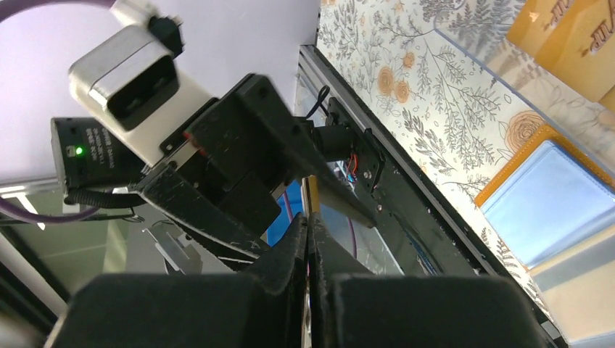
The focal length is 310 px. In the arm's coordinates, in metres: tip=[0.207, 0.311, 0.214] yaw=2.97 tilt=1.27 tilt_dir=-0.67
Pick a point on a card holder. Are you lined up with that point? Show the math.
Card holder: pixel (550, 206)
Spot straight below the gripper: (594, 163)
Offset right in the picture ≈ -0.014 m
Offset up in the picture ≈ -0.040 m
Picture right, in the arm's axes = (cos(yaw), sin(yaw)) = (cos(2.97), sin(2.97)) = (-0.985, 0.171)
Picture up, in the arm's axes = (-sin(yaw), cos(yaw)) = (-0.171, -0.985)
Move = offset right × picture right + offset up × picture up = -0.014 × (-0.985, 0.171) + (-0.040) × (-0.171, -0.985) = (0.021, 0.037) m
Goal = tip + move = (0.207, 0.311) + (0.021, 0.037) = (0.228, 0.348) m
Distance to move = √(0.021² + 0.037²) = 0.043 m
Lined up (within 0.02 m)? 0.043 ≥ 0.02, so no
